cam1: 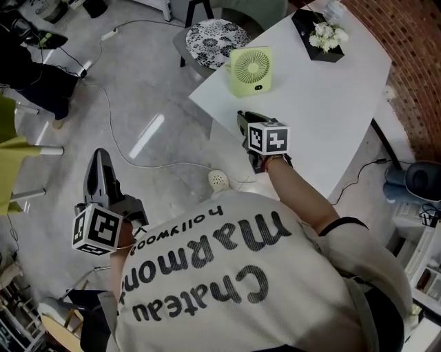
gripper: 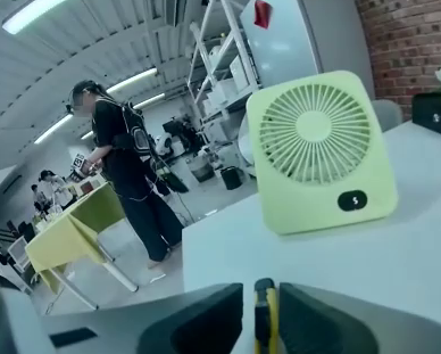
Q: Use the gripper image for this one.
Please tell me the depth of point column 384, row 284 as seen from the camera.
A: I'd say 0.066 meters.
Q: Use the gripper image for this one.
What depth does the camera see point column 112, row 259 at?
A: Somewhere near 1.946 meters.
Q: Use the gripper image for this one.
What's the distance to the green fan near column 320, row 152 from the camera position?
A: 0.143 meters.
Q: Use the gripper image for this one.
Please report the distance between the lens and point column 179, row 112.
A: I'd estimate 5.211 meters.
